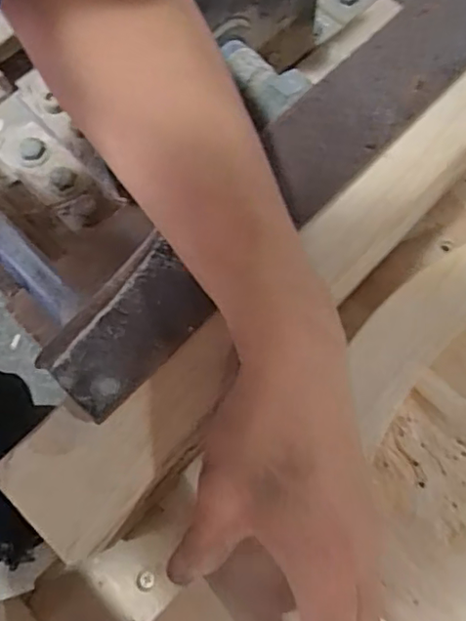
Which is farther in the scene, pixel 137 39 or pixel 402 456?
pixel 402 456

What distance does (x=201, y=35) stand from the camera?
225mm

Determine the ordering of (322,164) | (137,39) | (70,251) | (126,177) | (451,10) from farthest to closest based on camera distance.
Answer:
(70,251), (451,10), (322,164), (126,177), (137,39)

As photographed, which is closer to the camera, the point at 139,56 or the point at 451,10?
the point at 139,56

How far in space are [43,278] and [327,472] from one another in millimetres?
186

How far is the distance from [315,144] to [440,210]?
14.1 centimetres

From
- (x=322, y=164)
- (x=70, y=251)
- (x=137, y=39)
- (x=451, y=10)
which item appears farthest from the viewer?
(x=70, y=251)

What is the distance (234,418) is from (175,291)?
0.232 feet

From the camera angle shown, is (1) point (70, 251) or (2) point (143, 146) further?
(1) point (70, 251)

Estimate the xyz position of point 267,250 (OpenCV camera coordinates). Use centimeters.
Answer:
(1.3, -2.3, 22.1)

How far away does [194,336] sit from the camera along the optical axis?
0.263m

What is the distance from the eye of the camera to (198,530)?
0.798ft

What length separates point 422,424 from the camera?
34.8 centimetres

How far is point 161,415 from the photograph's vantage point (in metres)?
0.259

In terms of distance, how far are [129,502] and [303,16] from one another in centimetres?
34.6

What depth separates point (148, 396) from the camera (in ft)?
0.857

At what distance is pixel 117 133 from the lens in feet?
0.800

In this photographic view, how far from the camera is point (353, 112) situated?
0.295 metres

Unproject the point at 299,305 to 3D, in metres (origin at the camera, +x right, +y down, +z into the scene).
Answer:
(0.026, -0.002, 0.223)

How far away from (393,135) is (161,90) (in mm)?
131

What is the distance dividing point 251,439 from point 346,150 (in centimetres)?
15.4

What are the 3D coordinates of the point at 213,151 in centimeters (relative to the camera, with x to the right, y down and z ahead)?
(-0.8, -6.2, 22.3)

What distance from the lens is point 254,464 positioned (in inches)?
8.75
